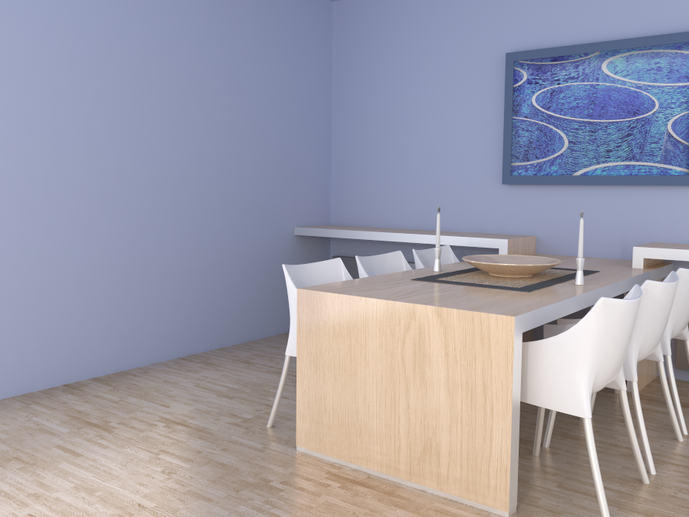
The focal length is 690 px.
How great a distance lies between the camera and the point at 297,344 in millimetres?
2993

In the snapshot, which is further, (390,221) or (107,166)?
(390,221)

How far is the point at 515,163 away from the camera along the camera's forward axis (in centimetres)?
471

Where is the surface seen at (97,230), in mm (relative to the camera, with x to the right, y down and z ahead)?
(-1472, -169, 4095)

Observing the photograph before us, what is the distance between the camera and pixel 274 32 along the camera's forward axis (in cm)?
514

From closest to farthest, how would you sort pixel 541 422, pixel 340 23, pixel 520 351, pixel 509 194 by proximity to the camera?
pixel 520 351 < pixel 541 422 < pixel 509 194 < pixel 340 23

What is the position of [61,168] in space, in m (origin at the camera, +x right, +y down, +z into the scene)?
(-1.60, -0.51, 3.89)

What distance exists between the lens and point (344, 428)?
9.40 feet

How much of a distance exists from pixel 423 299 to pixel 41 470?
66.7 inches

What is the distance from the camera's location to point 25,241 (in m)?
3.76

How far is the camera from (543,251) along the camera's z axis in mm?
4702

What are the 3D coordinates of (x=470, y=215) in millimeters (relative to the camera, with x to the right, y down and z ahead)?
(924, -316, 5027)

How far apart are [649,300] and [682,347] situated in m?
1.55

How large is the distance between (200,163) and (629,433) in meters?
3.17

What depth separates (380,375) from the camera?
8.96ft

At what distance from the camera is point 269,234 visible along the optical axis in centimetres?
525

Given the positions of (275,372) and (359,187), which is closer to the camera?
(275,372)

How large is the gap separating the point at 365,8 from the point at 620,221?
2.62 metres

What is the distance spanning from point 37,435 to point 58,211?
1304 millimetres

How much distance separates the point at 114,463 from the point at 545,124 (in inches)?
131

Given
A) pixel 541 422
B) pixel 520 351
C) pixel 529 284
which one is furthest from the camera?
pixel 529 284

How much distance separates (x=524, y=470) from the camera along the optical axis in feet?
9.32

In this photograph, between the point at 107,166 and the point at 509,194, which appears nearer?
the point at 107,166
